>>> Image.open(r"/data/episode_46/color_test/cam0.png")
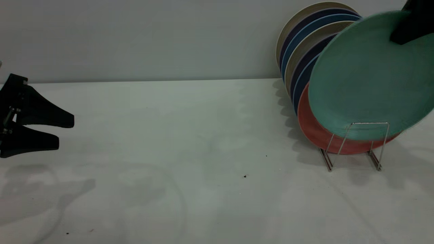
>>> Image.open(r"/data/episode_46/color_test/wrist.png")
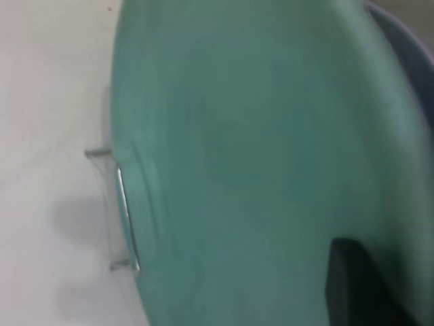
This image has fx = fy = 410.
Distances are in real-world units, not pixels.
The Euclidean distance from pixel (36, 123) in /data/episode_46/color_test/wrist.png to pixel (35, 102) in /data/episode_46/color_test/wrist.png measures 1.5cm.
